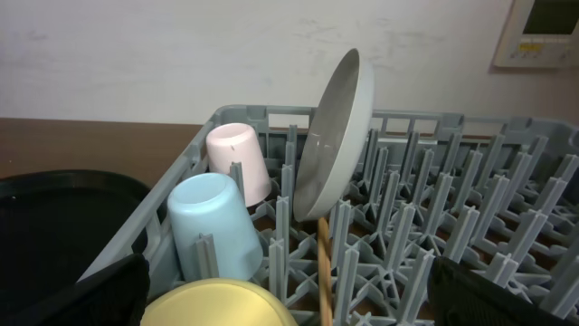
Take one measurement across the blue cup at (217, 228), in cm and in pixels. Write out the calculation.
Real size ≈ 6.7 cm
Edge pixels: (173, 239), (251, 220)
Size in the image = √((251 - 173)² + (239 - 220)²) = 80 px
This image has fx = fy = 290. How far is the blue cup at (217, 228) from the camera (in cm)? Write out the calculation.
Distance = focal length × real size / size in the image = 290 × 6.7 / 80 = 24.3 cm
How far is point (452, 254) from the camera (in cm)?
26.6
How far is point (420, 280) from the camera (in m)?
0.21
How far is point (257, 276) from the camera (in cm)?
27.6
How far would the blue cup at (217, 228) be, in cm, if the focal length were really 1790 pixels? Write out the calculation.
Distance = focal length × real size / size in the image = 1790 × 6.7 / 80 = 149.9 cm
